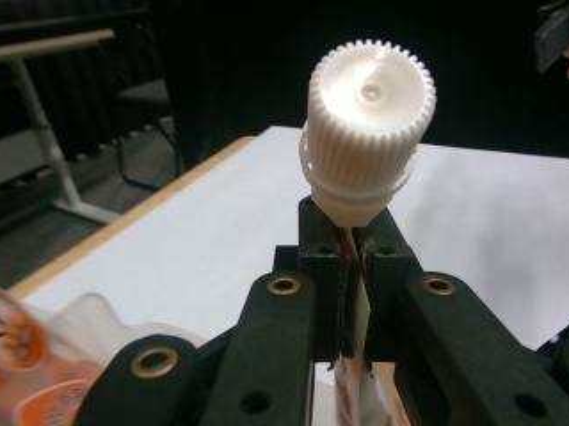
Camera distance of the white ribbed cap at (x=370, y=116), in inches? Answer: 2.8 in
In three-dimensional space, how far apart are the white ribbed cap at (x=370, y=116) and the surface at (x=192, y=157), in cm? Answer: 165.6 cm
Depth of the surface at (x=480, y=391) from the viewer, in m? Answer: 0.047 m
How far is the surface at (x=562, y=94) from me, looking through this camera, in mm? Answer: 988 mm
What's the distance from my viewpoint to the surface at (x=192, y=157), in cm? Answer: 166.2 cm
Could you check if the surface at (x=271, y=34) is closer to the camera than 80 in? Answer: Yes
